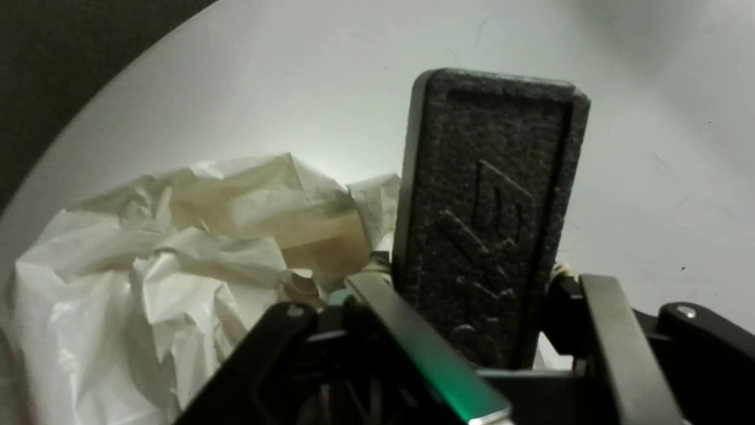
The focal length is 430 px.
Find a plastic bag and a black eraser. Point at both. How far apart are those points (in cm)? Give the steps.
Plastic bag: at (189, 277), depth: about 20.8 cm
Black eraser: at (489, 195), depth: about 12.5 cm
Difference in the image plane: about 12.8 cm
Depth difference = 20.8 - 12.5 = 8.3 cm
Total distance = sqrt(difference in the image plane^2 + depth difference^2) = sqrt(12.8^2 + 8.3^2) = 15.3 cm
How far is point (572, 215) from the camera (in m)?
0.258
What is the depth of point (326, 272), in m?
0.227
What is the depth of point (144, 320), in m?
0.195
